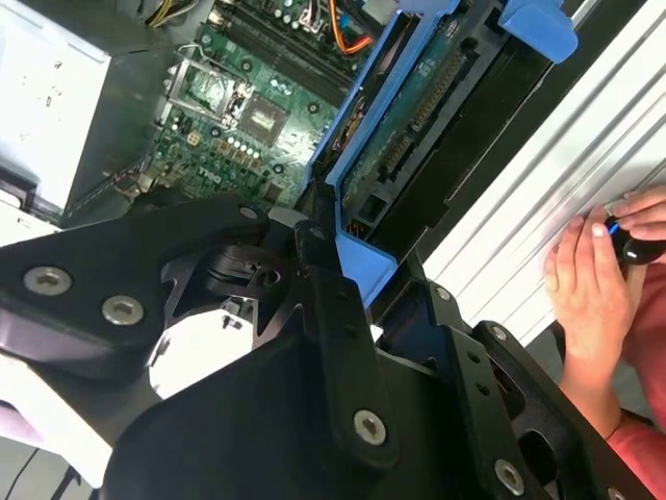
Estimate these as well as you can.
point [21, 138] vs the disk near [416, 99] nearer: The disk near [416, 99]
farthest of point [574, 174] and point [477, 123]: Point [574, 174]
foreground pick, point [426, 325] vs point [649, 122]: Point [426, 325]
point [214, 183] distance from lens: 457 millimeters
the disk near [416, 99] → point [574, 174] length: 418 millimeters
depth to point [56, 103]: 283 millimeters
